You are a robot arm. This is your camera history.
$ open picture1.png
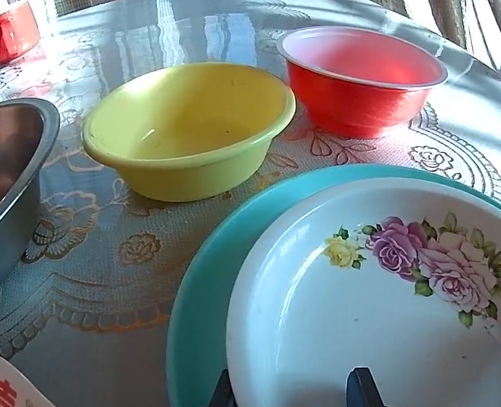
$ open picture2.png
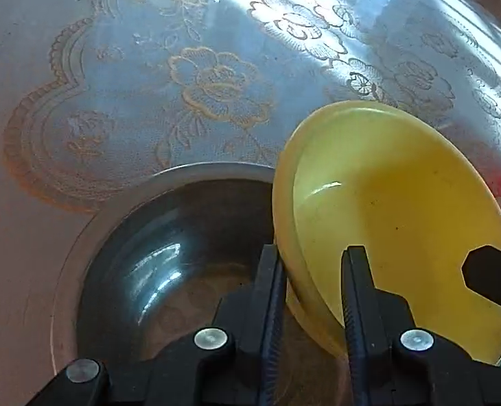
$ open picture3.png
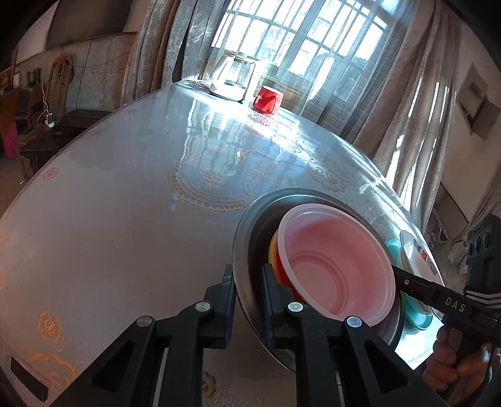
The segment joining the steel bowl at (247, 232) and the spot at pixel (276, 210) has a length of four centimetres.
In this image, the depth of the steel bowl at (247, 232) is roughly thirteen centimetres.
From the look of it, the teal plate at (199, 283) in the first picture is fourteen centimetres from the camera.
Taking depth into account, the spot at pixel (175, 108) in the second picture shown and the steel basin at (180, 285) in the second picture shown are thirteen centimetres apart.
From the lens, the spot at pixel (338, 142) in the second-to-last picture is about fifteen centimetres away.
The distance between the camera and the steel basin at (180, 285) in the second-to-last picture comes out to twenty-two centimetres.
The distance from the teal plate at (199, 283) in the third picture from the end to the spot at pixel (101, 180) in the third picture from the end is twelve centimetres.
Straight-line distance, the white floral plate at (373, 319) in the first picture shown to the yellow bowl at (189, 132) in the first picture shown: seventeen centimetres.
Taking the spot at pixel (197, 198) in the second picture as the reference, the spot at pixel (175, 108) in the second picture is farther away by nine centimetres.
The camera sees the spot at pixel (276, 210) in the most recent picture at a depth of sixteen centimetres.
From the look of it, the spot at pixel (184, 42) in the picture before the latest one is thirty-four centimetres from the camera.
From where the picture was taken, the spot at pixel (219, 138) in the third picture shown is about thirty-four centimetres away.
